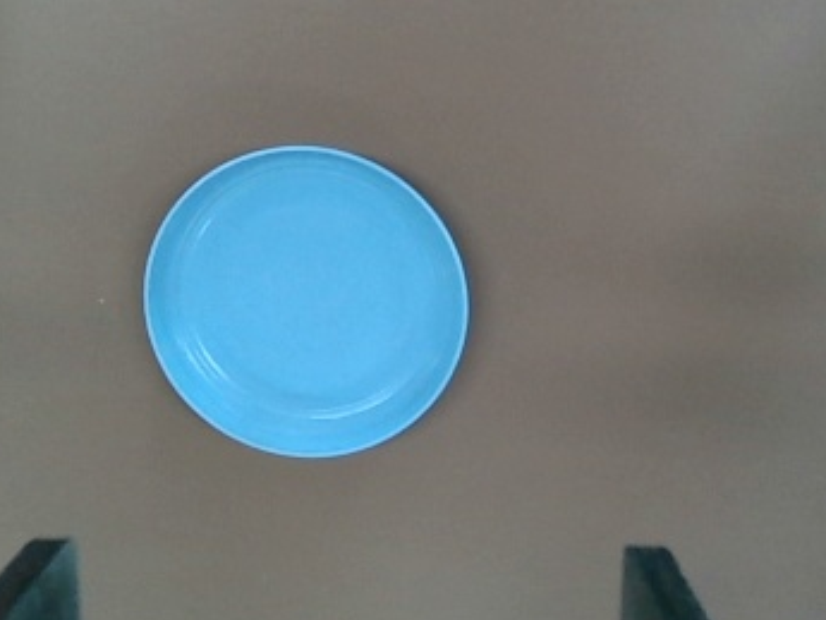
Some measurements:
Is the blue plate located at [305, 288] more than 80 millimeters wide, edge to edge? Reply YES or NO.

YES

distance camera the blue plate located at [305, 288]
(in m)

0.582 meters

